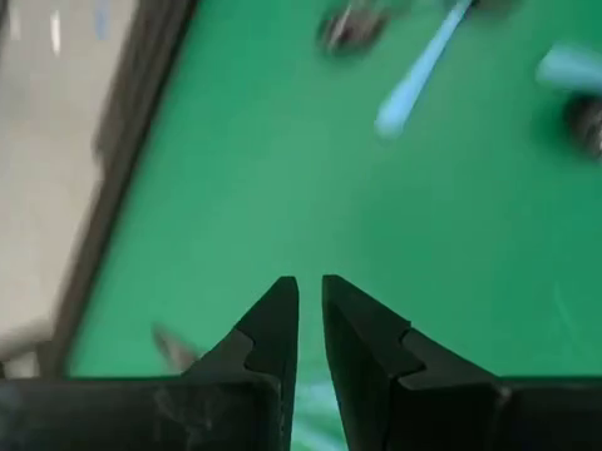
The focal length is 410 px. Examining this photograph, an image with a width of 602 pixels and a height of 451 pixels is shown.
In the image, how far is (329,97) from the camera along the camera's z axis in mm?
317

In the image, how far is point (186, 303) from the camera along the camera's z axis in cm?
34.2

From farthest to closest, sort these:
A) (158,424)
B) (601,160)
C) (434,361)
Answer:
(601,160), (434,361), (158,424)

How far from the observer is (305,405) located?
1.091ft

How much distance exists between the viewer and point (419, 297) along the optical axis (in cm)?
31.6

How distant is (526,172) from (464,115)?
5.9cm

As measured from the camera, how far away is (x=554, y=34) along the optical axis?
0.961 ft

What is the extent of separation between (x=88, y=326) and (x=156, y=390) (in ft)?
1.242

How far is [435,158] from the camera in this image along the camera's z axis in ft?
1.012

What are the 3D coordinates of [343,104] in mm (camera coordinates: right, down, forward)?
(32, -93, 316)

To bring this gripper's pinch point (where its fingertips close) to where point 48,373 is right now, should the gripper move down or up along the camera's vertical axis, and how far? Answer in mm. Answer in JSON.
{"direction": "down", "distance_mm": 118}

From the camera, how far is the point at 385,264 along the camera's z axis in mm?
318

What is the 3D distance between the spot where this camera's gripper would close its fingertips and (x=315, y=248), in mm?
215

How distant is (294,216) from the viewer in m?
0.325

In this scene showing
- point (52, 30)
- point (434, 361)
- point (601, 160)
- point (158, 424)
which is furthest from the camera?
point (52, 30)

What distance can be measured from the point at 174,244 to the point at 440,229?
0.703 feet

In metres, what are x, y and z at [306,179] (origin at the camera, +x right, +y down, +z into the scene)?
(0.004, -0.036, 0.322)

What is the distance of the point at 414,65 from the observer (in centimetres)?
30.4

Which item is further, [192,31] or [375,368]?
[192,31]

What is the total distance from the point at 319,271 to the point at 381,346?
25.5cm

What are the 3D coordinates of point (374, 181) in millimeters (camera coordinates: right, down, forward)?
(55, -34, 316)

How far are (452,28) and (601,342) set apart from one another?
24.8 centimetres

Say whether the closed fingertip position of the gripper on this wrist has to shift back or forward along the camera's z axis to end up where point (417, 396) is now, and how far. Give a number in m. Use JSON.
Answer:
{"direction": "back", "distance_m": 0.054}

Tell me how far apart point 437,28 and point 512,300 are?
20.6cm

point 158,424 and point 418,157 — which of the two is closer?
point 158,424

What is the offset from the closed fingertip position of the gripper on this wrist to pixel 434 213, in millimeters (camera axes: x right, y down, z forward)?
(96, -29, 201)

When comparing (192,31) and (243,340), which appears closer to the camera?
(243,340)
